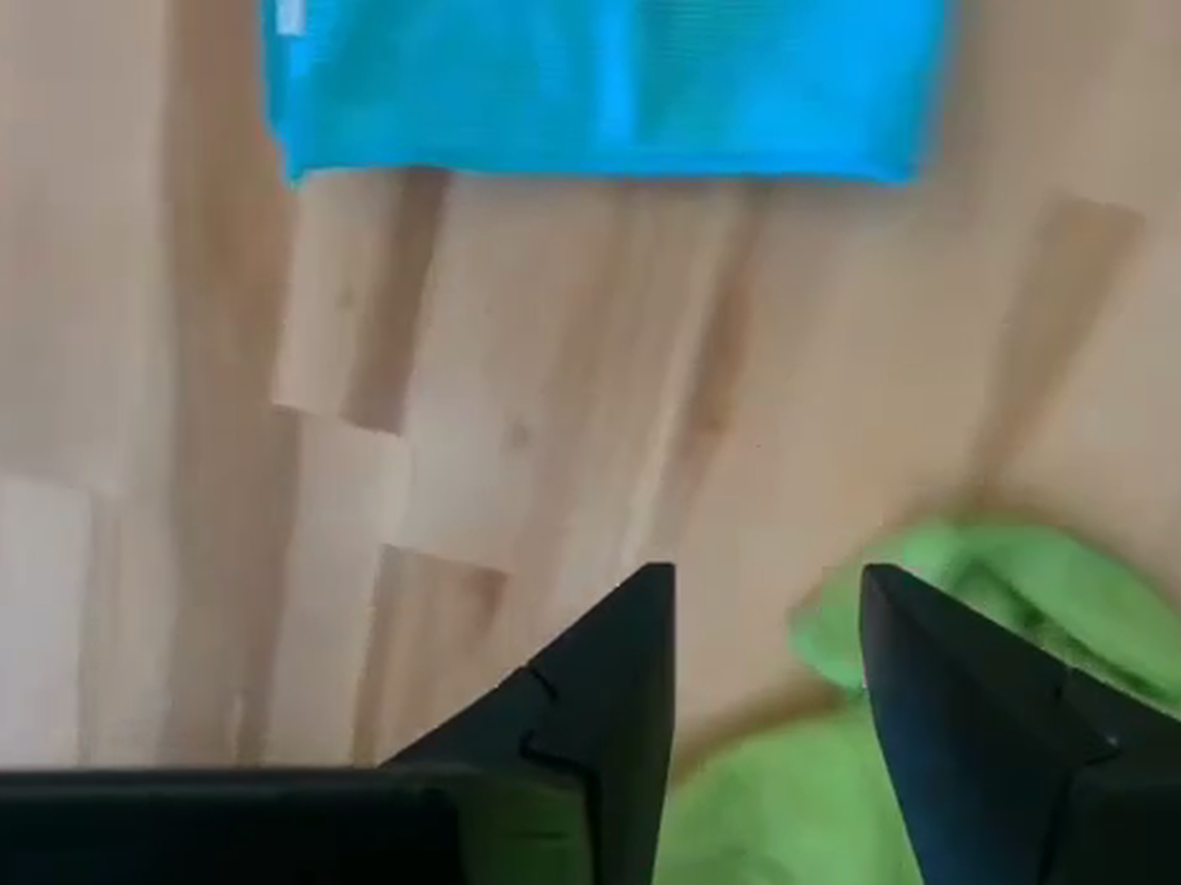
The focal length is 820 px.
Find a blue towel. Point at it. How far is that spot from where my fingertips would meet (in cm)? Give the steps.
Where the fingertips would meet: at (782, 605), depth ≈ 11.0 cm
Blue towel: at (507, 87), depth ≈ 23.9 cm
Forward = object depth − fingertip depth = 23.9 − 11.0 = 12.9 cm
Right of the fingertips ≈ -6.8 cm
Down from the fingertips ≈ -12.9 cm
Total distance = √(forward² + right² + down²) = √(12.9² + (-6.8)² + (-12.9)²) = 19.5 cm
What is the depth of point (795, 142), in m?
0.243
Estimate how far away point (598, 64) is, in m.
0.239
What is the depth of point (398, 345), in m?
0.265
